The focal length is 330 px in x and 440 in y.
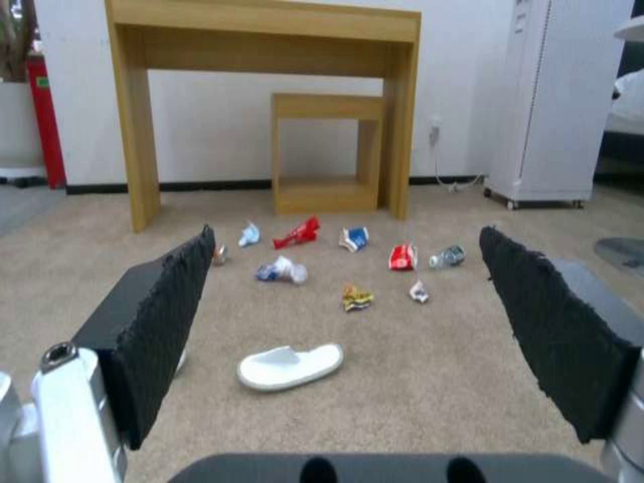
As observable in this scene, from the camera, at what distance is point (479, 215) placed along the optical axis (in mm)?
1849

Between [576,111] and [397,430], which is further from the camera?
[576,111]

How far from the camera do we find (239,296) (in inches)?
42.12

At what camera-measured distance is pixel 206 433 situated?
0.644m

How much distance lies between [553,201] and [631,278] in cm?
97.4

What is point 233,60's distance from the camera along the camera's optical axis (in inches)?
67.47

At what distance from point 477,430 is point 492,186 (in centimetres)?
173.5

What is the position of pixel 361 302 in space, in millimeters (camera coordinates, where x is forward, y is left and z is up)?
(1020, -120, -150)

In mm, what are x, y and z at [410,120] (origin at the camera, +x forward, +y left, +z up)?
(1604, -433, 445)

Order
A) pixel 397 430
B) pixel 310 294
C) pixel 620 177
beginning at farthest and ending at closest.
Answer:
pixel 620 177 > pixel 310 294 > pixel 397 430

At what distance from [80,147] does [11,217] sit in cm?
45.8

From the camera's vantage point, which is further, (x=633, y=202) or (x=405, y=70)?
(x=633, y=202)

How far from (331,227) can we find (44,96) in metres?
1.836

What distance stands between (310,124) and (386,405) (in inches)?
65.91

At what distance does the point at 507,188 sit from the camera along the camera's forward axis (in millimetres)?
1970

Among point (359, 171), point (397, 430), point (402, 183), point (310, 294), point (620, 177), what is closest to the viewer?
point (397, 430)

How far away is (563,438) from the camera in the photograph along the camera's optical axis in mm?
653

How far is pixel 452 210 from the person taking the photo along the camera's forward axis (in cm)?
190.5

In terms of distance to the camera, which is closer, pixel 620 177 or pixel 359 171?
pixel 359 171

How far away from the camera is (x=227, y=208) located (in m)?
1.807

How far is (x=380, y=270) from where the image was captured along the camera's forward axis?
125.0cm

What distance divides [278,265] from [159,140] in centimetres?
131.5

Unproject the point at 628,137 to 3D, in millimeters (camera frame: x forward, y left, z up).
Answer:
(2349, -2252, 558)
